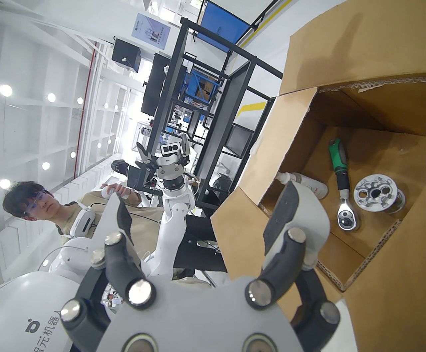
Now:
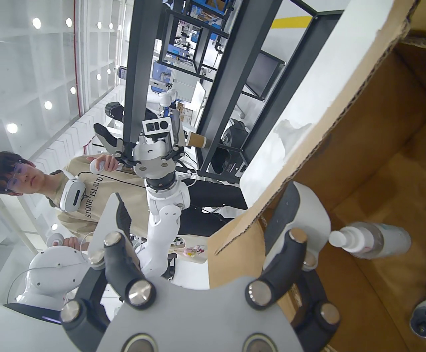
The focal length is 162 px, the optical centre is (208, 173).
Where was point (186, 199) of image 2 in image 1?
[192, 201]
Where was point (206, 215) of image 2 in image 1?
[201, 248]
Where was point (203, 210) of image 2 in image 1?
[197, 243]
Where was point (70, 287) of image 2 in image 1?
hidden
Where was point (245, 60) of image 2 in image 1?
[225, 124]
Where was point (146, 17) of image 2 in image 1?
[168, 100]
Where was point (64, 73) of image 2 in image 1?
[67, 140]
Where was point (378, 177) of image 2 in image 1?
[300, 165]
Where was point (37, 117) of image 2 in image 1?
[32, 177]
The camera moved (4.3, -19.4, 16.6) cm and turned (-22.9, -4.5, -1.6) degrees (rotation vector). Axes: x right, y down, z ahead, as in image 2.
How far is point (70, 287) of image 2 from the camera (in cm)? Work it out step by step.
Same point in image 1: hidden, so can't triangulate
Estimated depth: about 34.9 cm
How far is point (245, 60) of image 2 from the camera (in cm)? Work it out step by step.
Same point in image 1: (225, 124)
Lens distortion: too large to triangulate
Estimated depth: about 49.6 cm
